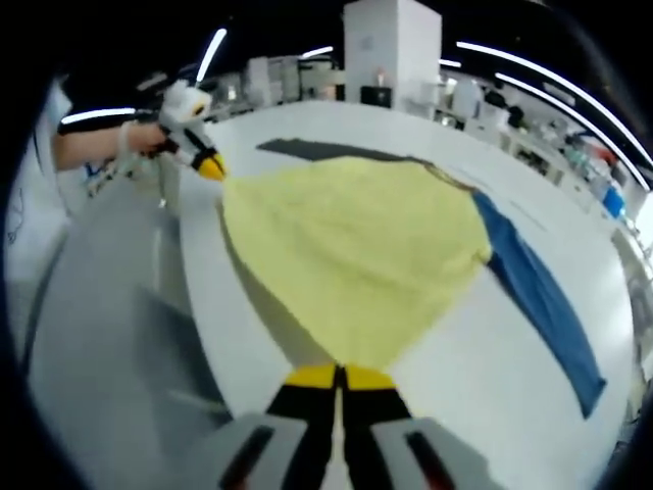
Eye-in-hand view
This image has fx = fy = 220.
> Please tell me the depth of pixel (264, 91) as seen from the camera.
Estimated at 382.1 centimetres.
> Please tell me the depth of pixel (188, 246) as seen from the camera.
Estimated at 25.9 centimetres.
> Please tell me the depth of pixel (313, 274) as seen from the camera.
Estimated at 22.3 centimetres.
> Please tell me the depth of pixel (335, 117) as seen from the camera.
Estimated at 80.2 centimetres.
